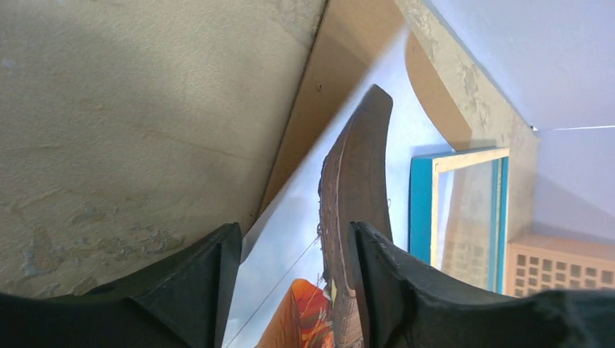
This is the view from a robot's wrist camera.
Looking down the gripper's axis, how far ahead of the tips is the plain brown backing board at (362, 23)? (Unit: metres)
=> Approximately 0.154m
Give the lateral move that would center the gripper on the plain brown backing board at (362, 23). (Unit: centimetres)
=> 4.4cm right
